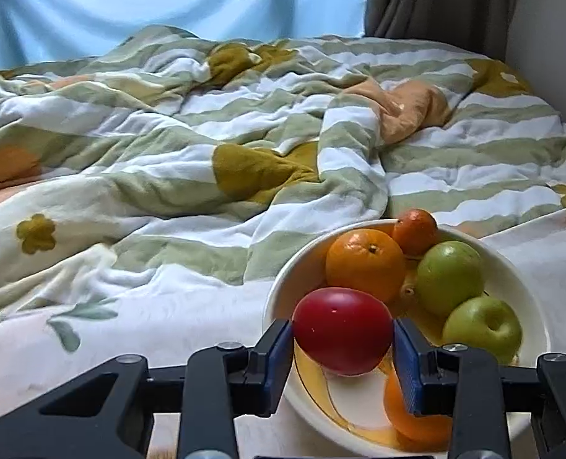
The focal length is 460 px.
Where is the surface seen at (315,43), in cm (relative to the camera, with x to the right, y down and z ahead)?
(7.7, -49.3, 115.7)

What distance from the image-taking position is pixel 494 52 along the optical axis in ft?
4.211

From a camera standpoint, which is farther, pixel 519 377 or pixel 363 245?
pixel 363 245

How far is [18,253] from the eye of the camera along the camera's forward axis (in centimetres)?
60.8

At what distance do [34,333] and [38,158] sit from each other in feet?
1.760

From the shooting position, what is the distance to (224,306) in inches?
13.75

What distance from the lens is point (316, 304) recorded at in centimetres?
14.5

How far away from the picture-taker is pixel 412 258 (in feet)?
1.094

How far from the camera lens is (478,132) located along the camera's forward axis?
85.2 cm

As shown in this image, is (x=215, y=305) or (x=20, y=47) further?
(x=20, y=47)

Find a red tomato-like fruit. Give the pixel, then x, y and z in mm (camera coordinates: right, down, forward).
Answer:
(342, 330), at (18, 31, 137)

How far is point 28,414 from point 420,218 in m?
0.299

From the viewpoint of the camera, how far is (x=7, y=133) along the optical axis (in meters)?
0.713

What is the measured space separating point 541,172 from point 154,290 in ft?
2.291

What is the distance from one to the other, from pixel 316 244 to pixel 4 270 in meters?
0.511

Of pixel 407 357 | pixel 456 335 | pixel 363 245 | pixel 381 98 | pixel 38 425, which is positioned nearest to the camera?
pixel 38 425

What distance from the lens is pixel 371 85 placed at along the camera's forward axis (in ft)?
3.012

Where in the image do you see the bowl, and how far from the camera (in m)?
(281, 287), 0.316 m

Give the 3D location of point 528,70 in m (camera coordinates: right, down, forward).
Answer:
(0.717, -0.479, 1.174)
